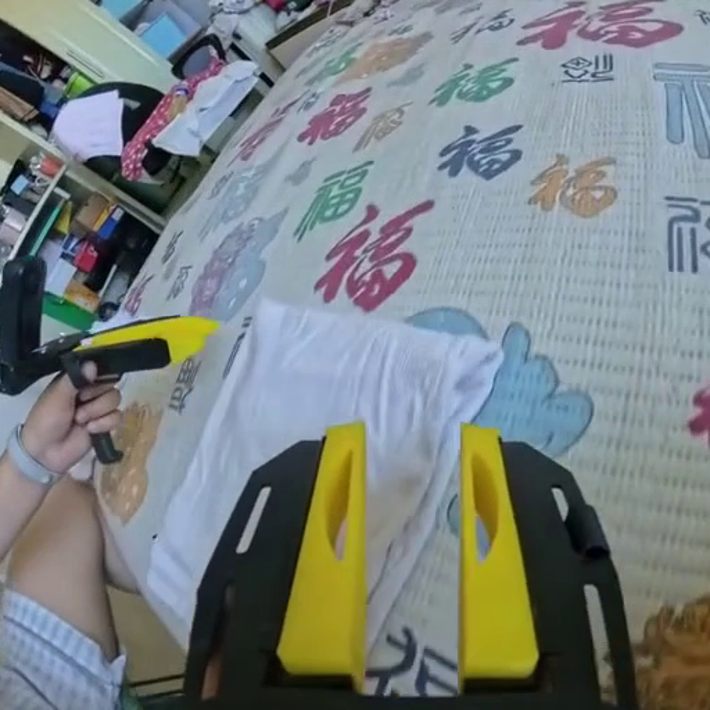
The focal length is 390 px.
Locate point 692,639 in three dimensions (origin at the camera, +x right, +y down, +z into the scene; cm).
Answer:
(15.1, 12.2, 9.9)

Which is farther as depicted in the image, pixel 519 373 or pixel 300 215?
pixel 300 215

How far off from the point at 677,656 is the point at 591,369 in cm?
15.7

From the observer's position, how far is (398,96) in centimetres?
48.9

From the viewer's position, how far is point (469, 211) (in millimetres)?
300

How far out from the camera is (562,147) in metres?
0.276

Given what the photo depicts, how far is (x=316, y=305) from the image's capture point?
363 millimetres

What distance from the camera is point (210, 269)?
22.74 inches

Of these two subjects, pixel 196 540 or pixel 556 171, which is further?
pixel 196 540

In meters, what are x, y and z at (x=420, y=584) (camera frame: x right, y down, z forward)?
(0.035, 0.129, 0.194)

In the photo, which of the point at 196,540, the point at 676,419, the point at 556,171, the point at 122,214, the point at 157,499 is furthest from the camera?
the point at 122,214

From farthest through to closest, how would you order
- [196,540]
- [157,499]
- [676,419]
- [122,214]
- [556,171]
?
[122,214], [157,499], [196,540], [556,171], [676,419]

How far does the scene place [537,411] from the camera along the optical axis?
20.0 cm

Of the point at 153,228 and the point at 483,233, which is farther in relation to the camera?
the point at 153,228

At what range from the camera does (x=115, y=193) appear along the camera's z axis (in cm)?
202.4

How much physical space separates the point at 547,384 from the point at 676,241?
12.8cm

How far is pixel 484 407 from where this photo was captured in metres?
0.219

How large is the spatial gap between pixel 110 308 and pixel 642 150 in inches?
118.19

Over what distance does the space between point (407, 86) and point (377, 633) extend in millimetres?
625

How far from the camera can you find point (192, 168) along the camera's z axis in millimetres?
2336

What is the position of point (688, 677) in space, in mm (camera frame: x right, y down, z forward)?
(149, 139, 90)

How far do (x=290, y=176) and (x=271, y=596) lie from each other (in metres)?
0.585

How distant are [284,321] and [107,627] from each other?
537 millimetres
